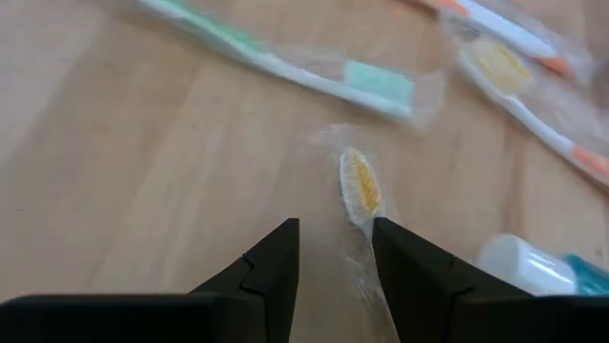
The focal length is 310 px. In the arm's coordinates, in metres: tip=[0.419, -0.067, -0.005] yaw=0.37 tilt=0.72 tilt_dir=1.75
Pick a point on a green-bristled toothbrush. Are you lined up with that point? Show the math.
Green-bristled toothbrush: pixel (379, 85)
Where the gripper would land if it went straight down: (335, 228)
Gap right in the image ~ 0.018 m
Gap up in the image ~ 0.058 m
Image right, in the arm's axes = (cos(yaw), sin(yaw)) = (cos(0.37), sin(0.37)) = (0.932, 0.362)
Image up, in the arm's axes = (-sin(yaw), cos(yaw)) = (-0.362, 0.932)
Move = gap right * image right + gap up * image up = 0.018 * (0.932, 0.362) + 0.058 * (-0.362, 0.932) = (-0.004, 0.061) m
Target = tip + move = (0.419, -0.067) + (-0.004, 0.061) = (0.415, -0.006) m
Length of the move = sqrt((-0.004)**2 + 0.061**2) = 0.061 m
Lined up (within 0.02 m)? 0.061 >= 0.02, so no
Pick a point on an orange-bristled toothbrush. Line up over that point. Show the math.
Orange-bristled toothbrush: pixel (361, 184)
Where the gripper would land if it went straight down: (335, 228)
Gap right in the image ~ 0.008 m
Gap up in the image ~ 0.016 m
Image right, in the arm's axes = (cos(yaw), sin(yaw)) = (cos(0.37), sin(0.37)) = (0.932, 0.362)
Image up, in the arm's axes = (-sin(yaw), cos(yaw)) = (-0.362, 0.932)
Move = gap right * image right + gap up * image up = 0.008 * (0.932, 0.362) + 0.016 * (-0.362, 0.932) = (0.002, 0.018) m
Target = tip + move = (0.419, -0.067) + (0.002, 0.018) = (0.421, -0.049) m
Length of the move = sqrt(0.002**2 + 0.018**2) = 0.018 m
Lined up to begin with (within 0.02 m)? 0.018 < 0.02, so yes
